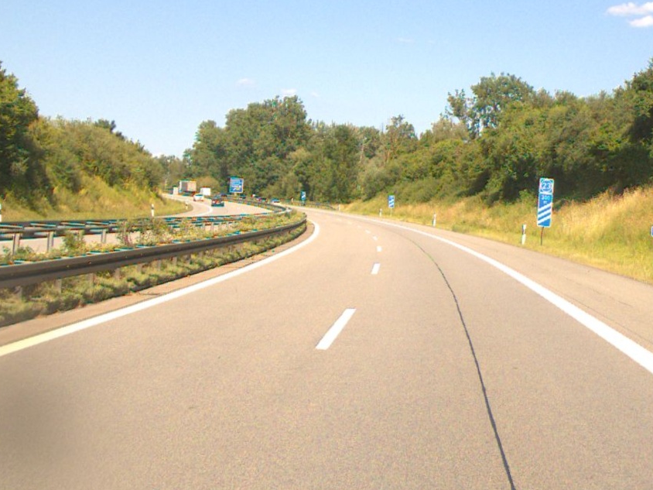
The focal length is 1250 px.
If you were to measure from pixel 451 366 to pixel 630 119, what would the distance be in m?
65.2

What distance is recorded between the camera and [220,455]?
8.21 meters

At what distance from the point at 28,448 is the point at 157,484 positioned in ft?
5.39

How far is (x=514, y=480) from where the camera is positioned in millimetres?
7179

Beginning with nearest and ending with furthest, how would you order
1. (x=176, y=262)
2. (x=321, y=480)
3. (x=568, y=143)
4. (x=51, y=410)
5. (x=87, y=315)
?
(x=321, y=480) < (x=51, y=410) < (x=87, y=315) < (x=176, y=262) < (x=568, y=143)

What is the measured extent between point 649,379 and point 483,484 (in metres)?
4.85

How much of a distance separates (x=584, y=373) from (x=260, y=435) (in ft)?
13.4

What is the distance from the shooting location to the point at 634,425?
9.00 metres

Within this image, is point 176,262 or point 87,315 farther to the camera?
point 176,262

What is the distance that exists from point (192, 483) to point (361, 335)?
886cm

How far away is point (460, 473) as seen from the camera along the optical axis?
7.50 meters

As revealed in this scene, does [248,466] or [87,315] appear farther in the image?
[87,315]

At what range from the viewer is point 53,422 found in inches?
383

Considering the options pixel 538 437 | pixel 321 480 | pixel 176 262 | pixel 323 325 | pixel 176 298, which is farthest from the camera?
pixel 176 262

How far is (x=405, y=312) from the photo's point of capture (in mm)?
19661

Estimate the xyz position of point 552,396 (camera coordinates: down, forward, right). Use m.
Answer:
(1.23, 10.53, 1.91)

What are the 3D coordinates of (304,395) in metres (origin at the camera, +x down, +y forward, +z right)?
(1.23, 10.89, -0.18)

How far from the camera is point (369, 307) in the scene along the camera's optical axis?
818 inches

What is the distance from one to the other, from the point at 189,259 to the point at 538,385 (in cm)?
2315

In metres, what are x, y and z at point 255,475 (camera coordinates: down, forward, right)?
(1.30, 7.56, -0.41)

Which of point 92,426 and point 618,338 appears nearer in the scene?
point 92,426

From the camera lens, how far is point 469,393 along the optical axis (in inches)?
424

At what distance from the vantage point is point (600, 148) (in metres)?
68.9
